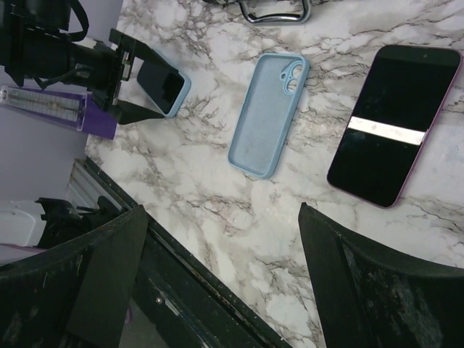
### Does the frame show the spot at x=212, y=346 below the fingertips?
Yes.

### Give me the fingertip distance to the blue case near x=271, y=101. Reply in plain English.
About 24.0 centimetres from the blue case near x=271, y=101.

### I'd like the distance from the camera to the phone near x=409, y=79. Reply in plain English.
Somewhere near 25.2 centimetres.

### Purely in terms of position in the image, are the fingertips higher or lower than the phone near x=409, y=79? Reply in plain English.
The fingertips are lower in the image.

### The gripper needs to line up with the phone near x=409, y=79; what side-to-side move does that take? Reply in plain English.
16.5 centimetres to the right, more or less.

